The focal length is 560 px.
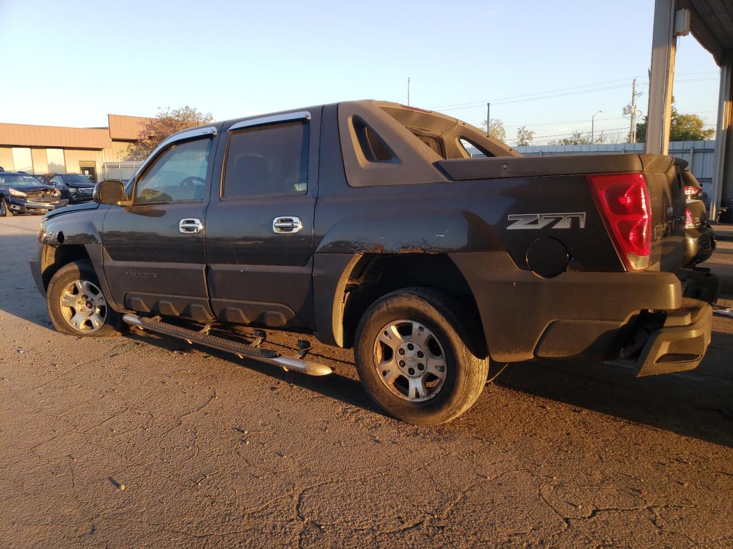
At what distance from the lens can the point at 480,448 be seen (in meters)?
3.21

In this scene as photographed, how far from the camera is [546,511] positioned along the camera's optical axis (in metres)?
2.59

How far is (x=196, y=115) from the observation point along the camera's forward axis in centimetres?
4569

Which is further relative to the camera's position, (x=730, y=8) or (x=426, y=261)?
(x=730, y=8)

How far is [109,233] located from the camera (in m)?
5.04

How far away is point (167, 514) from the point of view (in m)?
2.66

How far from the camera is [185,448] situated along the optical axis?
3303 mm

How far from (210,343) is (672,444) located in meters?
3.23

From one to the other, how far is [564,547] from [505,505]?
36 centimetres

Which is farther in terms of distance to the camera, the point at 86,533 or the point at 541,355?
the point at 541,355

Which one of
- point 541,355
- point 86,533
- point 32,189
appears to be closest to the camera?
point 86,533

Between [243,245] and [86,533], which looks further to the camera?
[243,245]

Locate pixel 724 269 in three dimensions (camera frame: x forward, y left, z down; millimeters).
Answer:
(8680, -5572, -76)

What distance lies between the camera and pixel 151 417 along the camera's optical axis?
148 inches

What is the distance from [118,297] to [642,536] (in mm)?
4503

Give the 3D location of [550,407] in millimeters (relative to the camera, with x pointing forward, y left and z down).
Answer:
(3775, -1244, 902)

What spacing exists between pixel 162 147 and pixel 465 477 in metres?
3.76

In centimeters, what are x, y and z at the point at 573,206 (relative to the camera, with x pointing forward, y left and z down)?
(283, -105, -35)

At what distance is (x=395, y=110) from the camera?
13.2 feet

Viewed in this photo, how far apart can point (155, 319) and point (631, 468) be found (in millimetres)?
4013

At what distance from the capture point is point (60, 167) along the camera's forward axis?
154 feet

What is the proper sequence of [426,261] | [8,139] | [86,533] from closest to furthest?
1. [86,533]
2. [426,261]
3. [8,139]

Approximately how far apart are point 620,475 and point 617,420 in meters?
0.72
